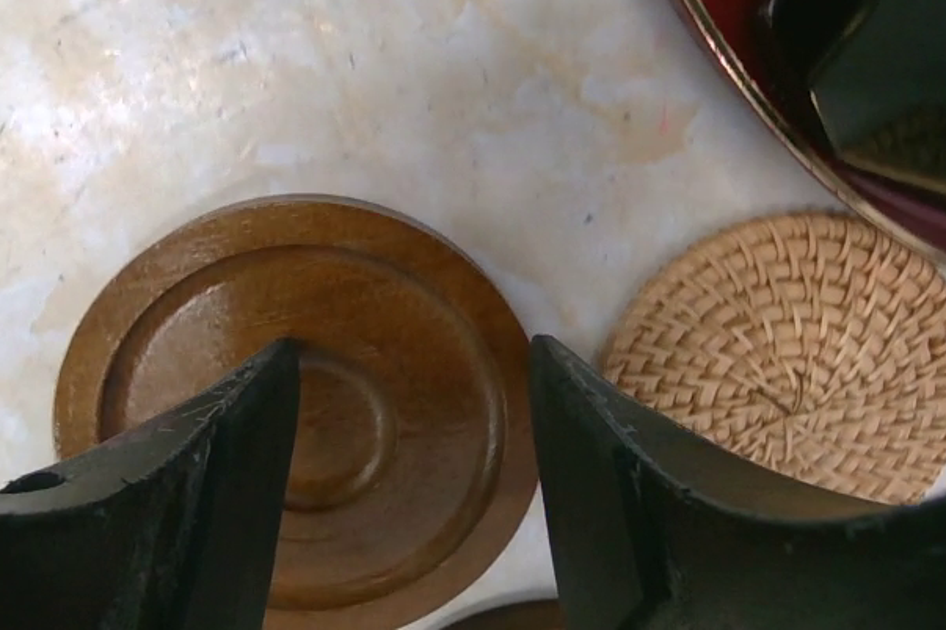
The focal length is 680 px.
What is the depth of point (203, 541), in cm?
8.2
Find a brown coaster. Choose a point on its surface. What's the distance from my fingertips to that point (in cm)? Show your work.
Where the fingertips would meet: at (412, 352), depth ≈ 14.9 cm
Brown coaster: at (320, 270), depth ≈ 14.7 cm
Ahead = object depth - fingertip depth = 14.7 - 14.9 = -0.2 cm
Right of the fingertips ≈ -2.0 cm
Down from the fingertips ≈ -1.8 cm
Straight-line distance = √(ahead² + right² + down²) = √((-0.2)² + (-2.0)² + (-1.8)²) = 2.7 cm
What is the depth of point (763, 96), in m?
0.13
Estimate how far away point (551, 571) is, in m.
0.18
